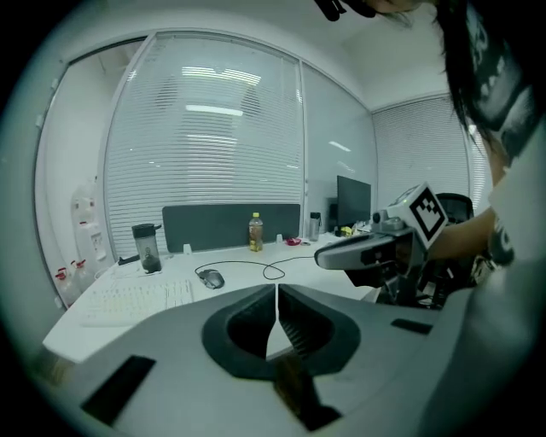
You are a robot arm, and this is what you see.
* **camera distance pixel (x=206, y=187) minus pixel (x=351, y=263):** 49 centimeters
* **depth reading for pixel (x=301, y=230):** 94 centimeters
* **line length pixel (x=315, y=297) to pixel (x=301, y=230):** 88 centimeters
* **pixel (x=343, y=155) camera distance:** 108 centimeters
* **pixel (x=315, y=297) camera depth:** 8 centimeters
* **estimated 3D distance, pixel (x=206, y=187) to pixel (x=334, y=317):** 74 centimeters
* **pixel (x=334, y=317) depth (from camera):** 5 centimeters
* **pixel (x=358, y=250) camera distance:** 14 centimeters
